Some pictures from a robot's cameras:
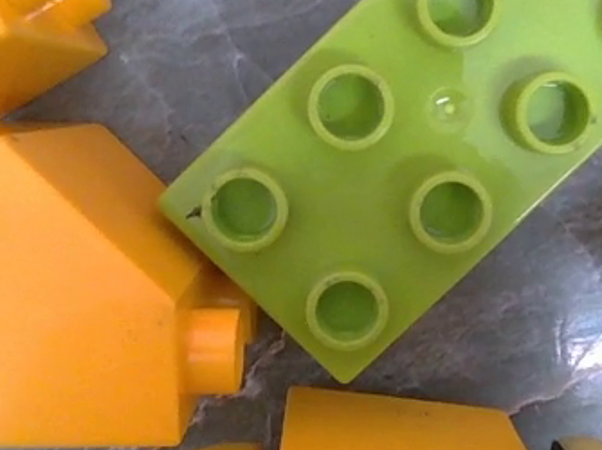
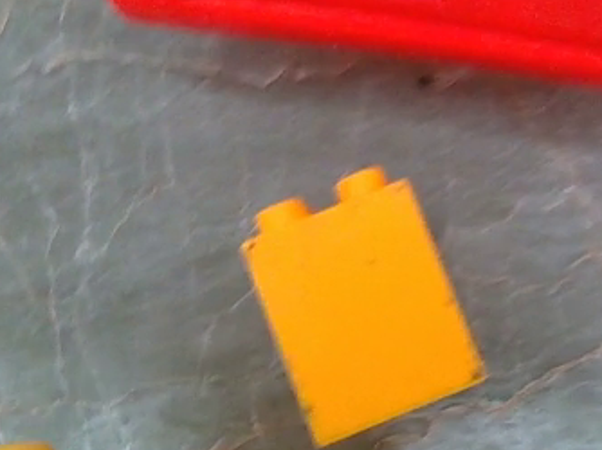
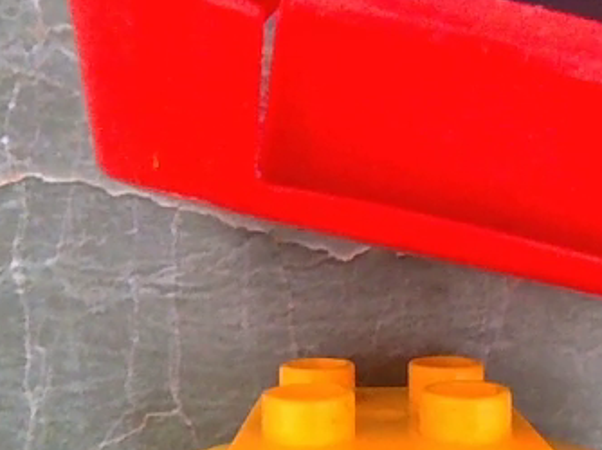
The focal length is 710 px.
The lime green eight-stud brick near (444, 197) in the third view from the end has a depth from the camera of 0.081 meters.
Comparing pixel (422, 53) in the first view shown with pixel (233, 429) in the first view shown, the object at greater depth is pixel (233, 429) in the first view shown.
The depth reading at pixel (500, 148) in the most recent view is 0.056 meters.
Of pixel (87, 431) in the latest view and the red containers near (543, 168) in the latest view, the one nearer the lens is the red containers near (543, 168) in the latest view.
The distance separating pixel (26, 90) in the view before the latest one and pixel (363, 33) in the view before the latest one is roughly 0.083 meters.
